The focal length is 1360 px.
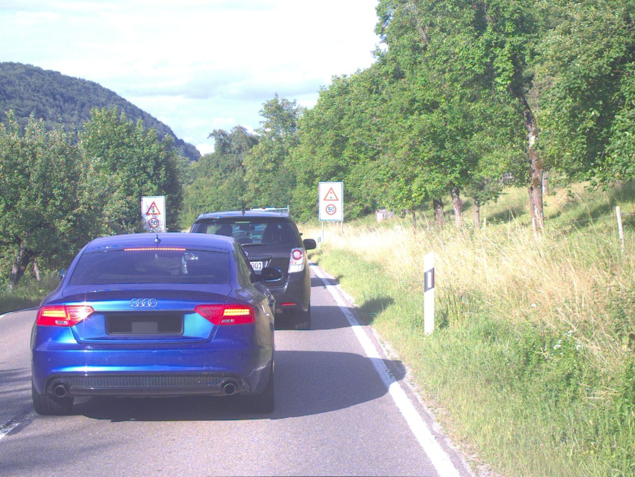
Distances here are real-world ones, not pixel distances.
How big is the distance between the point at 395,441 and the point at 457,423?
0.95 metres

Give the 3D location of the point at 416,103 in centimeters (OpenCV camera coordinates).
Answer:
(315, -426, 4325)

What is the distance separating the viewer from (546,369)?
11.3 metres

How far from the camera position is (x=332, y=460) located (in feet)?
28.2

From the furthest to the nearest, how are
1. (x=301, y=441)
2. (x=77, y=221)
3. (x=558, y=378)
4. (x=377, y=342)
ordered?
1. (x=77, y=221)
2. (x=377, y=342)
3. (x=558, y=378)
4. (x=301, y=441)

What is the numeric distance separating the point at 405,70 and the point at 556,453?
4084cm

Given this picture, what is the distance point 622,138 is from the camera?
29.5 m

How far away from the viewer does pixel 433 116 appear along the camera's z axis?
43.3 meters

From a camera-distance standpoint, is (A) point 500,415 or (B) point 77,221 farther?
(B) point 77,221

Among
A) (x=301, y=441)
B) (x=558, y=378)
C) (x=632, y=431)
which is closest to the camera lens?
(x=632, y=431)

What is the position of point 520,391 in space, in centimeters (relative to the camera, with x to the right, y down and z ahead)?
(161, 120, 1080)

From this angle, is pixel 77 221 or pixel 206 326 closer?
pixel 206 326

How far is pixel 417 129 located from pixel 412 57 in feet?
14.8

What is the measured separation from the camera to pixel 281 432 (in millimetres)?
9665

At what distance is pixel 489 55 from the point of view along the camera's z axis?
29625 mm

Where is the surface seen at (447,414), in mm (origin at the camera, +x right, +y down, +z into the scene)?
(1021, 1377, 10730)

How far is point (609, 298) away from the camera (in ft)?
44.0

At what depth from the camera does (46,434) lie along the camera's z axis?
31.8 feet

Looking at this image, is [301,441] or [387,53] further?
[387,53]

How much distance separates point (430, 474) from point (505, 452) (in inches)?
26.9

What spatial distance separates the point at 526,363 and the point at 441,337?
449cm

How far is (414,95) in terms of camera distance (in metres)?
43.4

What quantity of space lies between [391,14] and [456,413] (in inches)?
1485
